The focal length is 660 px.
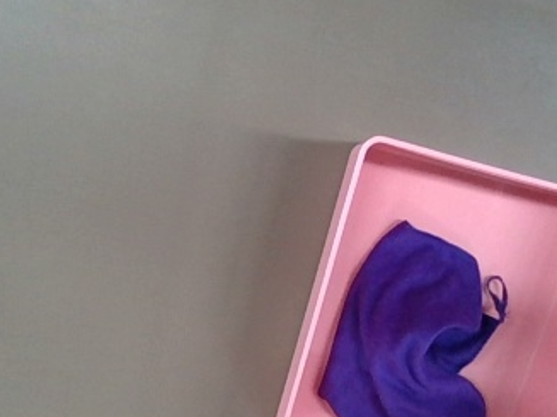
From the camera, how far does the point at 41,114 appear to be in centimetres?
56.4

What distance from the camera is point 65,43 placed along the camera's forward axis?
0.556 metres

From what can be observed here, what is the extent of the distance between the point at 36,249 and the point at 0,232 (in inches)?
1.34

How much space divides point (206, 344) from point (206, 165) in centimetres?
16.5

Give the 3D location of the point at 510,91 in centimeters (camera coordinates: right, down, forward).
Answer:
(19.7, -9.9, 57.5)

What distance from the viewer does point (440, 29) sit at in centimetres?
56.6

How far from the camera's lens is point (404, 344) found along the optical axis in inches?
22.30

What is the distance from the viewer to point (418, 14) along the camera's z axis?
56.3cm

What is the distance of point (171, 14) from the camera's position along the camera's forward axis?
1.823 ft

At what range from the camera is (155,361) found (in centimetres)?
60.2

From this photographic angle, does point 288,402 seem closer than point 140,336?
Yes

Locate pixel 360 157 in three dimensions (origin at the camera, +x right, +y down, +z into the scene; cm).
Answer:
(5.8, -3.6, 48.2)

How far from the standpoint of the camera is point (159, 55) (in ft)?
1.837

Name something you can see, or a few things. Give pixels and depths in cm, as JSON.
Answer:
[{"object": "cloth", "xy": [416, 365], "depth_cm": 56.7}]

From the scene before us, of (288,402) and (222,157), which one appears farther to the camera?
(222,157)

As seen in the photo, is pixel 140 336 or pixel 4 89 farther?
pixel 140 336

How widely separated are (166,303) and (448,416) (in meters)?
0.279

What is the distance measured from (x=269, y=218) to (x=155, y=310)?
13.4 centimetres
